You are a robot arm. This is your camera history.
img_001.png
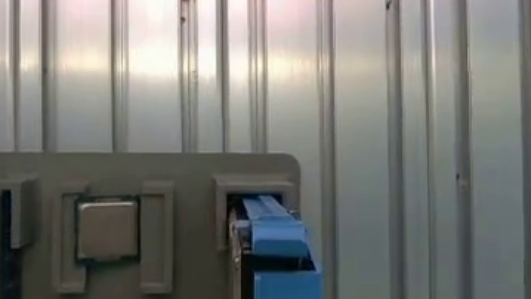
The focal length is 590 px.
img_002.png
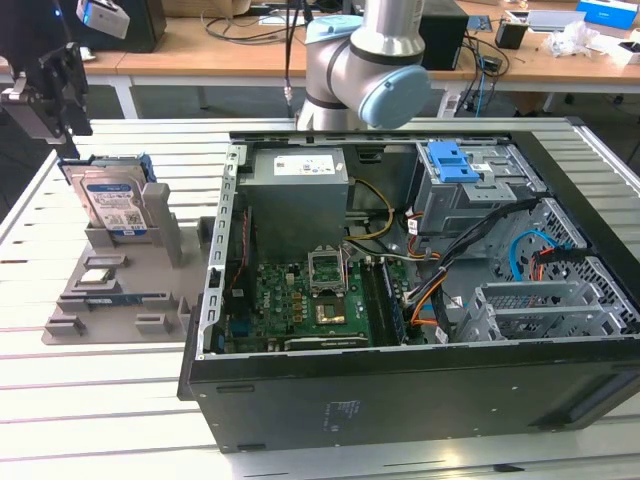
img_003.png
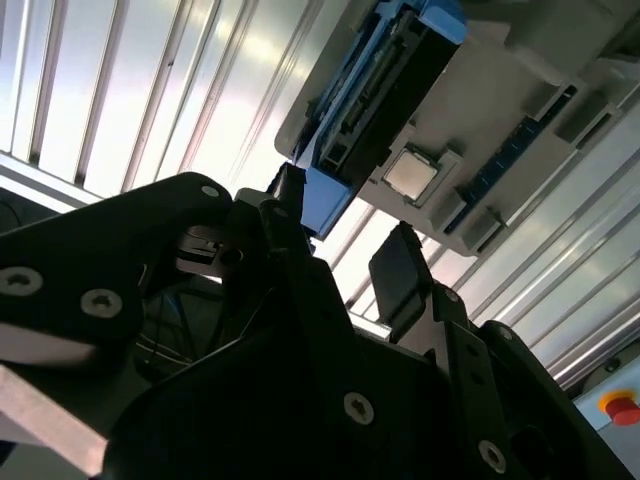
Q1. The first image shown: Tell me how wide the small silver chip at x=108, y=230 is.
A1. About 32 millimetres.

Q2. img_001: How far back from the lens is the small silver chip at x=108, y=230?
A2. The camera is 318 millimetres from the small silver chip at x=108, y=230.

